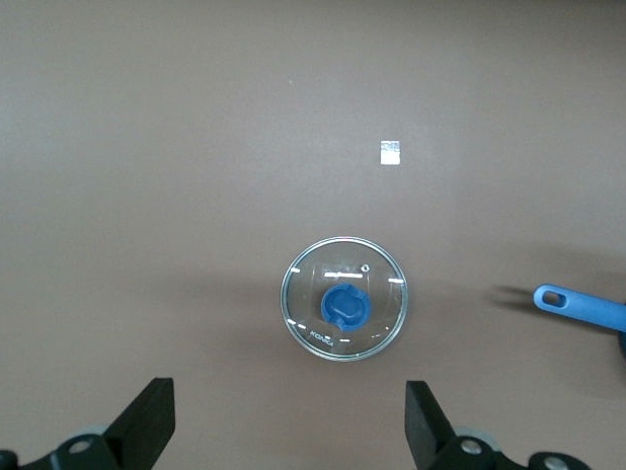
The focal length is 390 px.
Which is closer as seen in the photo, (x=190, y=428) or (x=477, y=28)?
(x=477, y=28)

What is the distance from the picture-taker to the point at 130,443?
115mm

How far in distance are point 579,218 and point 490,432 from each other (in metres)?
0.322

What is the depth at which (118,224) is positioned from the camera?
0.540m

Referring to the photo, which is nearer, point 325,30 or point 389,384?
point 325,30

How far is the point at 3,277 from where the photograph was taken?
1.804ft

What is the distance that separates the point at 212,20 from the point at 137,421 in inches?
20.77

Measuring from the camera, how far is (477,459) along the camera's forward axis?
0.098 meters

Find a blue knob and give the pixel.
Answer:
(343,307)

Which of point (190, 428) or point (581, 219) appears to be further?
point (190, 428)

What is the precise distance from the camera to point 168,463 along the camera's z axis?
0.563 m

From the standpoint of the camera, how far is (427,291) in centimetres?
53.6

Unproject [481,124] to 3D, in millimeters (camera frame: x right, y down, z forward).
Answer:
(223, -147, 517)

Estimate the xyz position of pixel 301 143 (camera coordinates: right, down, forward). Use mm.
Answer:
(-15, -122, 525)

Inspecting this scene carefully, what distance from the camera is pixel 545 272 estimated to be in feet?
1.734

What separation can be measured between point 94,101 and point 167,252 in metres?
0.225

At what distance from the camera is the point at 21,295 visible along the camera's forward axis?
0.551 m

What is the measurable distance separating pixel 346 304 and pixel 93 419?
16.09 inches
